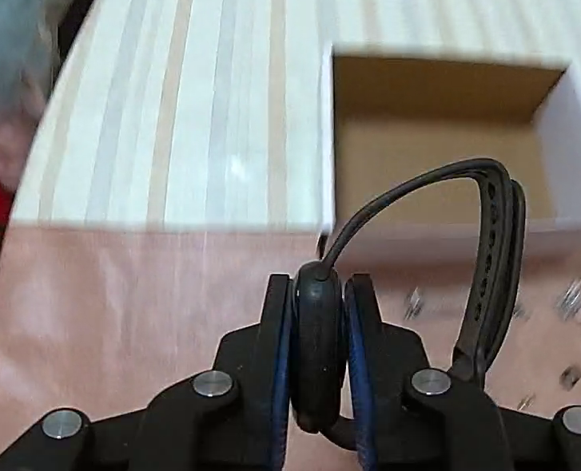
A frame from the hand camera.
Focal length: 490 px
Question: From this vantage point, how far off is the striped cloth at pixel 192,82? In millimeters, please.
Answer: About 361 millimeters.

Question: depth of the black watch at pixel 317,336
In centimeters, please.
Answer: It's 10 centimeters away.

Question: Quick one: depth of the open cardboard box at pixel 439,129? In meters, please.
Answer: 0.35 meters or so.

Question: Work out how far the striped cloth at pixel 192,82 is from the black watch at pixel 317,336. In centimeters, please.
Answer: I get 30 centimeters.

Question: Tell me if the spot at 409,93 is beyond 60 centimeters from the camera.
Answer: nope

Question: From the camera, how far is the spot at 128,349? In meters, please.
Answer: About 0.30 meters.

